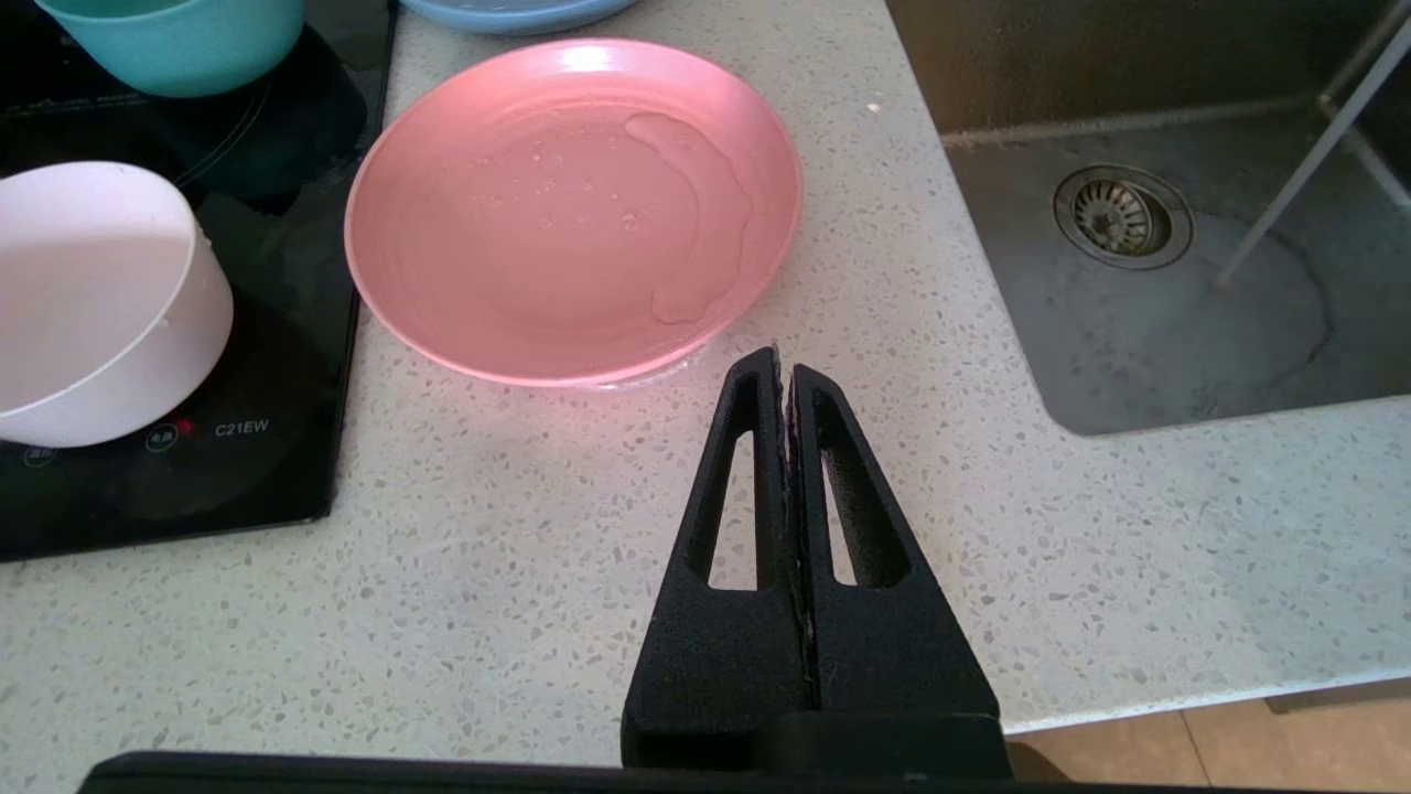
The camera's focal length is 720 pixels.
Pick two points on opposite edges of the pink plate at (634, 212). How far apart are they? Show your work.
Real size: about 19.0 cm
Edge pixels: (347, 212), (799, 212)
Size in pixels = 799 - 347 = 452 px
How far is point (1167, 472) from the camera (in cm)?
28.9
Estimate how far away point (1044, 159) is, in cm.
65.2
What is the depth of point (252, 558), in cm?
28.8
